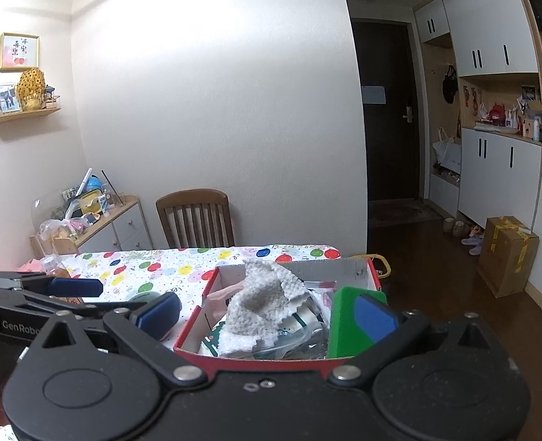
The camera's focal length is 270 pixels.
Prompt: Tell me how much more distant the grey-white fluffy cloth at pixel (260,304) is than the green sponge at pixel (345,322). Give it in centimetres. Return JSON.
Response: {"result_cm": 6.8}

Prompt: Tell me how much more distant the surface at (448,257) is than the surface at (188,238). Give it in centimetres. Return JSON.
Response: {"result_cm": 27.1}

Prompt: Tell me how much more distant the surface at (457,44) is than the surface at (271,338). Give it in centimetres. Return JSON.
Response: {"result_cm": 117.0}

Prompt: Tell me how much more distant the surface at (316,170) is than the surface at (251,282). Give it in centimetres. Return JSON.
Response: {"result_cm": 92.0}

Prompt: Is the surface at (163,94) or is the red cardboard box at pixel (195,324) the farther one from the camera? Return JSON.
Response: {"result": "surface at (163,94)"}

